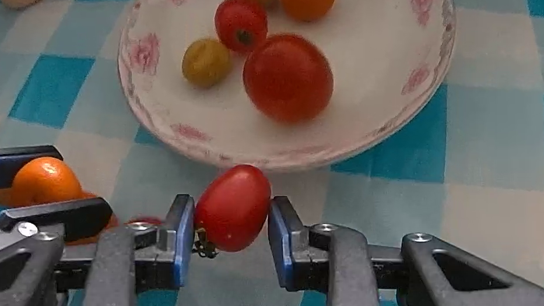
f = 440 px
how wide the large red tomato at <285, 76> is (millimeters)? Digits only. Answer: 39
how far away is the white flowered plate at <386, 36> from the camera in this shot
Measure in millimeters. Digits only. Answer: 225
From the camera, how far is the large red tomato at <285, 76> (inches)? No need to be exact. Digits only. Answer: 8
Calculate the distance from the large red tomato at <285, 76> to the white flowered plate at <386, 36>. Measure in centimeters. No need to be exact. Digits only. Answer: 7
